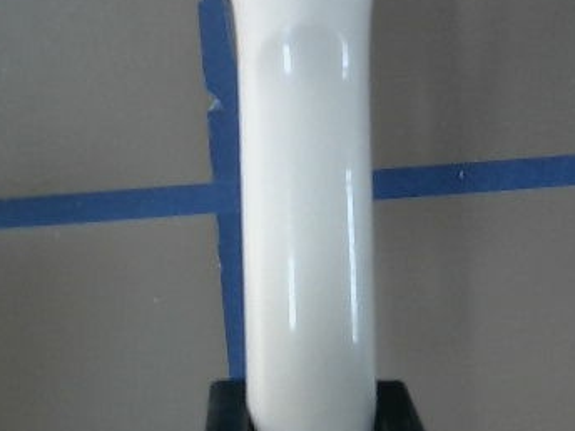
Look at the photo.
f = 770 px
the depth at the point at column 356, row 388? Measure in inches. Leave out the unit.

5.3

What's the depth of the point at column 495, row 42 in this frame? Measure in inches. Leave out the unit.

9.2

So how far is the point at column 216, row 386 from the point at column 258, row 334? Measure in inches. Leave out the unit.

1.2

Check which of the point at column 199, row 171 and the point at column 355, row 238 is farther from the camera.

point at column 199, row 171

What's the range from the camera to the point at column 258, row 334? Measure in inches. Leave out the unit.

5.3

distance from the point at column 495, row 42 to the point at column 199, row 171? Measure in inches. Leave out the unit.

3.9

From this vantage point, how far off is the point at column 49, row 29? Measure in inches. Leave out the unit.

8.7

Depth of the point at column 216, row 386 from the viewer? Measure in inches. Leave out the unit.

6.3

